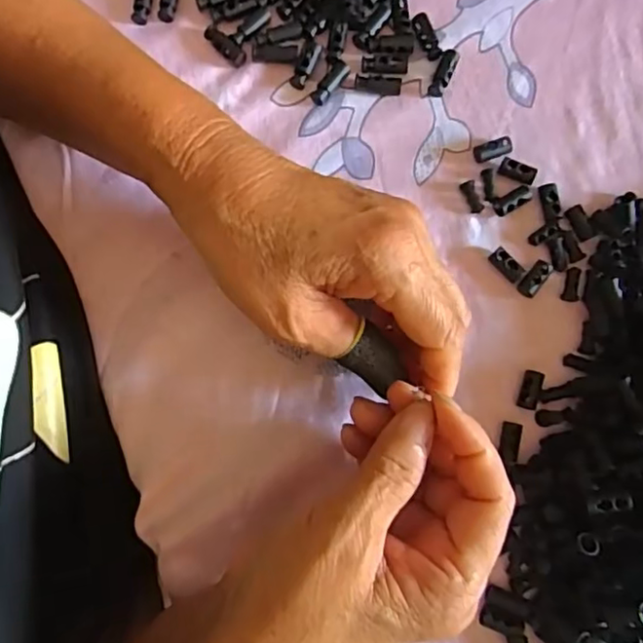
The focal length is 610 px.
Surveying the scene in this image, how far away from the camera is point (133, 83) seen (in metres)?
0.23

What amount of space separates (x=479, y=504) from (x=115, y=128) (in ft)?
0.65

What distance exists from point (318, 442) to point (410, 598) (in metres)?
0.09

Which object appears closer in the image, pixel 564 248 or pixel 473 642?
pixel 473 642

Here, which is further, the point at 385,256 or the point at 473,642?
the point at 473,642

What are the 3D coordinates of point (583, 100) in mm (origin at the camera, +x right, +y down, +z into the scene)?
(138, -116, 323)

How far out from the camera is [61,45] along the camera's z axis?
243 millimetres

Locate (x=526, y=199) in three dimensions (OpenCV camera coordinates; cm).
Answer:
(10.3, -6.2, 30.9)

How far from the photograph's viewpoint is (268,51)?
0.32m

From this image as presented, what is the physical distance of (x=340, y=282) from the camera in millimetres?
230

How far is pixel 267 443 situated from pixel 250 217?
4.48 inches

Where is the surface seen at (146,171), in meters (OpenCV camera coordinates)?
(-0.068, -0.058, 0.237)

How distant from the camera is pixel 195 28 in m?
0.33

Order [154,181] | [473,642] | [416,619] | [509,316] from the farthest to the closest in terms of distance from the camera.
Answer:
[509,316], [473,642], [154,181], [416,619]

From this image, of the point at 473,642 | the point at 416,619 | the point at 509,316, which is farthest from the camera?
the point at 509,316

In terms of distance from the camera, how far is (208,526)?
11.08 inches

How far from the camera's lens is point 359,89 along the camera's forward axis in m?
0.32

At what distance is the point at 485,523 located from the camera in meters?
0.22

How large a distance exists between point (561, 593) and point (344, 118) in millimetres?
250

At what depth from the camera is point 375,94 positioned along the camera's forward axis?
0.32 metres

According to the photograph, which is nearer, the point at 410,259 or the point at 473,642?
the point at 410,259

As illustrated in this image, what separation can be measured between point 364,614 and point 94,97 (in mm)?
217

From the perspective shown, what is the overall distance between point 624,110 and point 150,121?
24.4 centimetres
